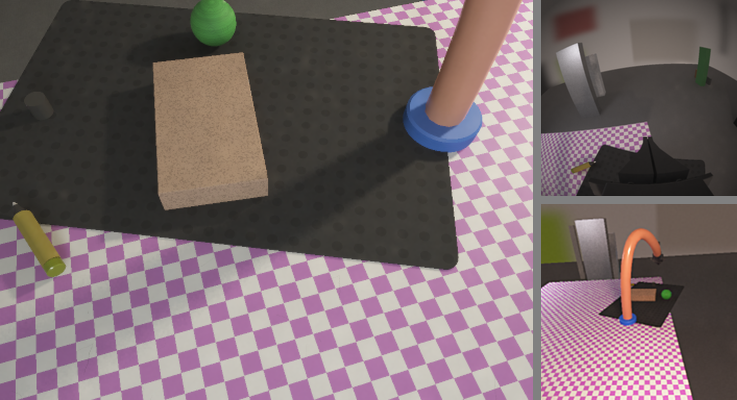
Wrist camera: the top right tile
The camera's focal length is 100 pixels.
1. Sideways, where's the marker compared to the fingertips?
Left by 208 millimetres.
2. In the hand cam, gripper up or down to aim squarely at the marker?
Down.
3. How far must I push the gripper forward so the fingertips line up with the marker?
79 millimetres.
